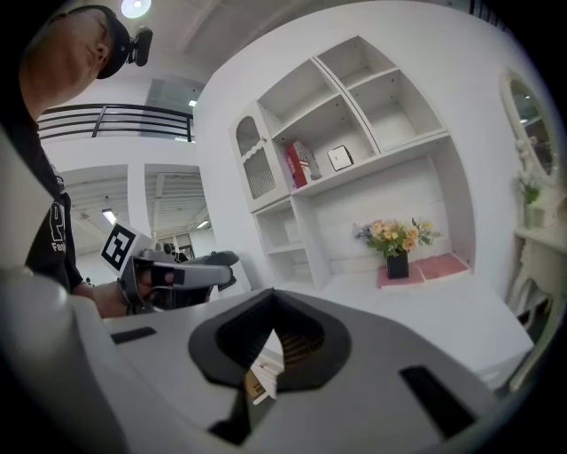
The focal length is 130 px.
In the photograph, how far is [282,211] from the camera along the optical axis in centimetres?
96.8

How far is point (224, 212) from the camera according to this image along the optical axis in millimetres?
1430

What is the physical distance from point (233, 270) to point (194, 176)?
2072 millimetres

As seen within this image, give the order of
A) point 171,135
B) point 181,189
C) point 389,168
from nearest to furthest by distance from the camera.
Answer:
point 389,168, point 171,135, point 181,189

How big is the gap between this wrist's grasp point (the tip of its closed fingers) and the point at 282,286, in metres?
0.777

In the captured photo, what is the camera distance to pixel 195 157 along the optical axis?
66.28 inches

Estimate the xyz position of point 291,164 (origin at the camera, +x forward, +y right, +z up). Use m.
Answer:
(0.675, 0.071, 0.332)

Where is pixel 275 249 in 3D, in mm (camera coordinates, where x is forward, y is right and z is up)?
(766, -15, -134)

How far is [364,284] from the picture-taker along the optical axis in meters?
0.549

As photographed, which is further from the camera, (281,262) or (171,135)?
(171,135)

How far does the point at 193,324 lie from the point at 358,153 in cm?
84.3

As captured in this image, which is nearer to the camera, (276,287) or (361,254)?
(361,254)

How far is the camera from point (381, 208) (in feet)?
1.923

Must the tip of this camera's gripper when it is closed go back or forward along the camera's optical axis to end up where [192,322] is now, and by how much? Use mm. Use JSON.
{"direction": "back", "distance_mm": 52}

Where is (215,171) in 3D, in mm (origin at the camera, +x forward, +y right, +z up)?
(1424, -725, 644)

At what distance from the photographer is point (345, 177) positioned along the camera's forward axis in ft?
1.821

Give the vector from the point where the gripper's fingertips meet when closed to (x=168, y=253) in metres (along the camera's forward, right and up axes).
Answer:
(0.066, -0.162, 0.012)

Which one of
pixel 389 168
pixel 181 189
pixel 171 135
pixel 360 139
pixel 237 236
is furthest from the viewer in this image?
pixel 181 189

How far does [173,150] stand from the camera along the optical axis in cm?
143.1

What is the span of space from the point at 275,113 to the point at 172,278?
3.442 feet

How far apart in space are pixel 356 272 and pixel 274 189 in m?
0.659

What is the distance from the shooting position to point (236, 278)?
1.024m

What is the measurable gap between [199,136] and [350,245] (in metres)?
2.344

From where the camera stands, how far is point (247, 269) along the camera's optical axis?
1320 mm

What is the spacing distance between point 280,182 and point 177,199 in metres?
3.222

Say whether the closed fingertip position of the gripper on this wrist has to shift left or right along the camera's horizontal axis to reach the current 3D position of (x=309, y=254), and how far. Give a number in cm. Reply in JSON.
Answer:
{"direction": "right", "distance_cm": 16.1}
